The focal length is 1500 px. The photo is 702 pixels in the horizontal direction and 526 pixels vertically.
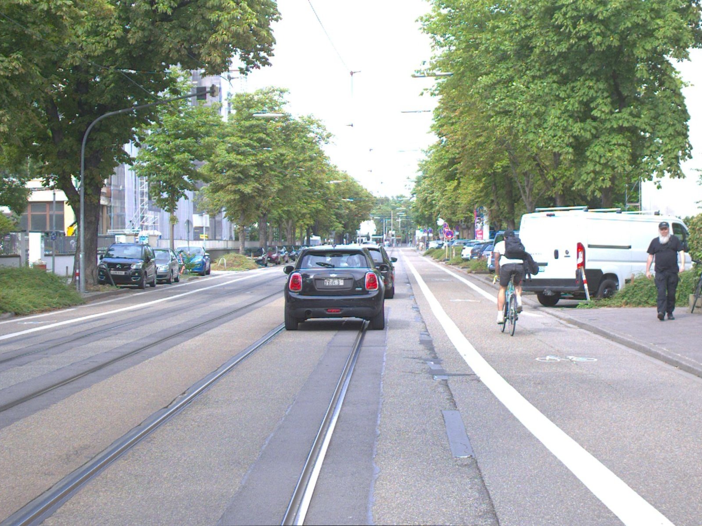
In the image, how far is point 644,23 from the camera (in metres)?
42.9

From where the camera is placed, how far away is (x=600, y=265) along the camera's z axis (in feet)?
113

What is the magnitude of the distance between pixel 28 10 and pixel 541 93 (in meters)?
16.2

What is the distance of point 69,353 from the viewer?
2074 centimetres

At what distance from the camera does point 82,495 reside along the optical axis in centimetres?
931

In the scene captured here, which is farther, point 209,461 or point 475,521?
point 209,461

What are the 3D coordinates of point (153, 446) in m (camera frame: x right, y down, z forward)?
(-1.48, 1.36, 11.24)

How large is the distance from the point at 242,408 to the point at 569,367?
604cm

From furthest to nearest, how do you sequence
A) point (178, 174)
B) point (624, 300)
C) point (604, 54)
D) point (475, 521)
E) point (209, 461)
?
point (178, 174) > point (604, 54) > point (624, 300) > point (209, 461) > point (475, 521)

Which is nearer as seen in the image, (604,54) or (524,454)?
(524,454)

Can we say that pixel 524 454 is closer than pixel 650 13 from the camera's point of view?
Yes

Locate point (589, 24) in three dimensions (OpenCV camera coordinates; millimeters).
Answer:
(6997, -6935, 44070)

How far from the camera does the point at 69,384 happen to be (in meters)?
16.3

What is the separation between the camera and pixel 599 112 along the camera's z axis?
4594 centimetres

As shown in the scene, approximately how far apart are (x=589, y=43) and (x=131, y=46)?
1359 cm

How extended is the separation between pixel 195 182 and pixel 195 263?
4803mm

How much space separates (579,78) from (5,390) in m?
33.2

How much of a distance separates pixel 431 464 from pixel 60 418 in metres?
4.12

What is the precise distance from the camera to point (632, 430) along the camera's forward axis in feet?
39.8

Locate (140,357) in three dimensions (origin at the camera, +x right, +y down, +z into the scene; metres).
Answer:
(-2.80, 1.25, 19.96)

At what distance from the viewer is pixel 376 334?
80.2 ft

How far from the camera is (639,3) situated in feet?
141

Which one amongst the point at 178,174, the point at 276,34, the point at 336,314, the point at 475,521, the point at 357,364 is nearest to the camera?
the point at 475,521
